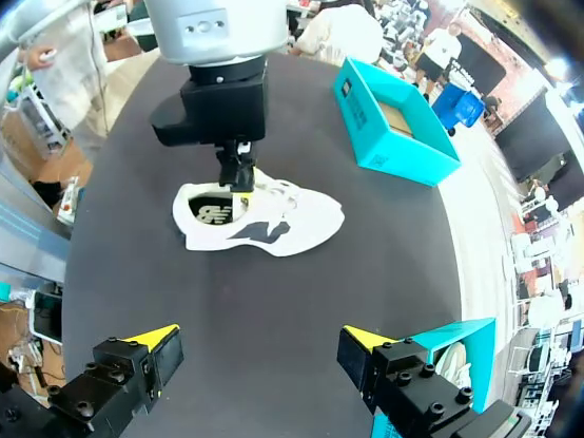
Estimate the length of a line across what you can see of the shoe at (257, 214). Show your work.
Physical size ~ 12.2 cm
Edges: (255, 247), (261, 171)
Size in the image = sqrt((261 - 255)**2 + (247 - 171)**2) = 76 px
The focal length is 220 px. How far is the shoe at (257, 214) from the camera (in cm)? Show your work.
Distance from the camera = focal length * physical size / size in the image = 220 * 12.2 / 76 = 35.3 cm
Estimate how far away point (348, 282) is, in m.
0.40
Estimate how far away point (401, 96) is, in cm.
55.0
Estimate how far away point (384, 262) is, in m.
0.42
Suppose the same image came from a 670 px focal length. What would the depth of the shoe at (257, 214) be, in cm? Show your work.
Distance from the camera = focal length * physical size / size in the image = 670 * 12.2 / 76 = 107.6 cm
